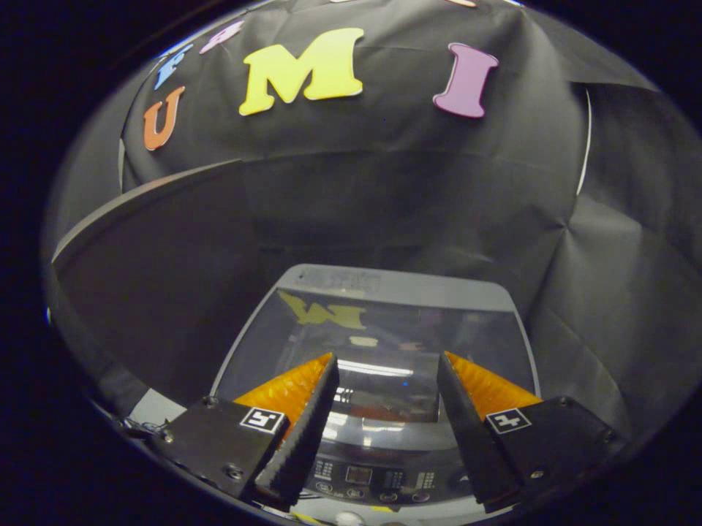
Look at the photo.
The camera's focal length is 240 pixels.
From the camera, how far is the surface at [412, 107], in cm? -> The camera is 32.2 cm from the surface at [412, 107].
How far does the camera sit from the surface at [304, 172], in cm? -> 43.8 cm.
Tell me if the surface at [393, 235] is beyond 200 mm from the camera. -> yes
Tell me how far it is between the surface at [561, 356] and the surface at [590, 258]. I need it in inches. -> Around 11.6 in, point to point.
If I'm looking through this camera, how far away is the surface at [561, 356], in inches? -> Estimated at 14.1 in.
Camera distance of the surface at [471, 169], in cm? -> 37.9 cm from the camera.
